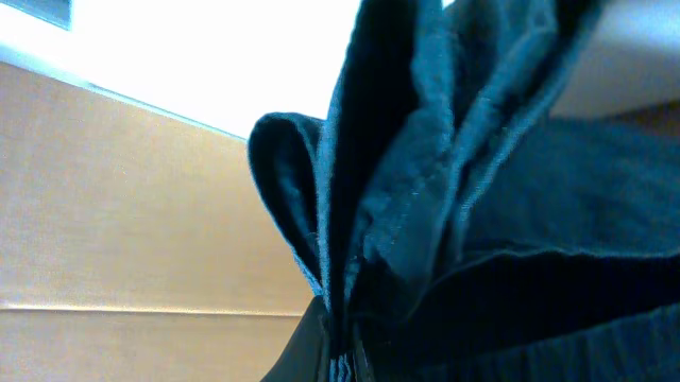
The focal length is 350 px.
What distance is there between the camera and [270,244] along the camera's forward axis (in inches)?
17.83

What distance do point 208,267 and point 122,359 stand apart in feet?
0.386

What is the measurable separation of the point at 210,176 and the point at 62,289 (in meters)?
0.178

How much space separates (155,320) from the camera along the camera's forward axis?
362 millimetres

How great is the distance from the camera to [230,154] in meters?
0.433

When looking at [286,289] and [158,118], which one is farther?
[286,289]

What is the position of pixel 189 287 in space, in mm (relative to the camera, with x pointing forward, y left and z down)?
(387, 173, 108)

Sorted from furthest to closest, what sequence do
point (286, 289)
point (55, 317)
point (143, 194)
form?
point (286, 289) → point (143, 194) → point (55, 317)

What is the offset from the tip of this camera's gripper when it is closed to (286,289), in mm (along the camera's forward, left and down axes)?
(365, 75, 97)

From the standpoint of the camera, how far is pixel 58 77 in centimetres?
34.3

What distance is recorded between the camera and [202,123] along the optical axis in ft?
1.369

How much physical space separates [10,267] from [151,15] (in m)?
0.254

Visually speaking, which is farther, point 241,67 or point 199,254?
point 199,254

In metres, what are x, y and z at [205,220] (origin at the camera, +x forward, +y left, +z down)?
(0.405, 0.162, 0.034)

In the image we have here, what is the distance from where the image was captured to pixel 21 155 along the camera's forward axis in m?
0.309

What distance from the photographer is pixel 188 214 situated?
0.395 m

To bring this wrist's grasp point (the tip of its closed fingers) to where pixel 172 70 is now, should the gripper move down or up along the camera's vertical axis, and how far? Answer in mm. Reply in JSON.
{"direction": "up", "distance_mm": 160}

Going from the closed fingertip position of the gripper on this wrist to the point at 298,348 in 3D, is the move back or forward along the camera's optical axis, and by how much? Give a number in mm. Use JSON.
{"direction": "back", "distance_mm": 29}

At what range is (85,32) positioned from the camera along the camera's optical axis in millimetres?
328

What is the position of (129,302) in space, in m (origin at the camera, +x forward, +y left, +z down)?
(0.349, 0.219, 0.114)

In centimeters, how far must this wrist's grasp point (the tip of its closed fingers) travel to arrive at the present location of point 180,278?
34.4

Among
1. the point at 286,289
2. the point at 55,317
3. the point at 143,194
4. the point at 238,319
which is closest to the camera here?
the point at 55,317

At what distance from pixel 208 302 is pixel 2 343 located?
0.171 metres

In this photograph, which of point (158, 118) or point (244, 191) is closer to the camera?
point (158, 118)

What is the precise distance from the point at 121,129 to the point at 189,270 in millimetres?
168

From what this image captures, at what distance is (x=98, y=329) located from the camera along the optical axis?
0.331m

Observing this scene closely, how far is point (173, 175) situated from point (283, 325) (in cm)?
23.3
